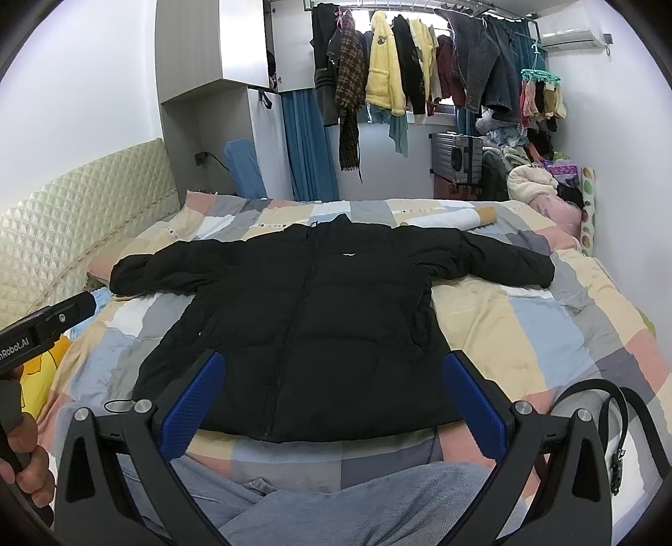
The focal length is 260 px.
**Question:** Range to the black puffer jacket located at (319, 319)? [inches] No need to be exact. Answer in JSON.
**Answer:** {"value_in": 18}

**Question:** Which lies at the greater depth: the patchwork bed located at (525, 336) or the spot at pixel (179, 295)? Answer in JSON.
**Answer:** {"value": "spot at pixel (179, 295)"}

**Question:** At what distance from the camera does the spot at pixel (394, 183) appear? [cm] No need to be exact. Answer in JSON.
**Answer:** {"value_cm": 261}

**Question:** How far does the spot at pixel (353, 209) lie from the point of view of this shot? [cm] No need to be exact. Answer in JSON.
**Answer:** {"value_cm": 109}

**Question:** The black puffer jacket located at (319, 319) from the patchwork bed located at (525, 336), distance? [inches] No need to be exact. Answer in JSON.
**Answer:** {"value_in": 16}

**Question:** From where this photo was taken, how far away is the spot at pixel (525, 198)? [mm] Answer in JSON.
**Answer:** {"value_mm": 1459}

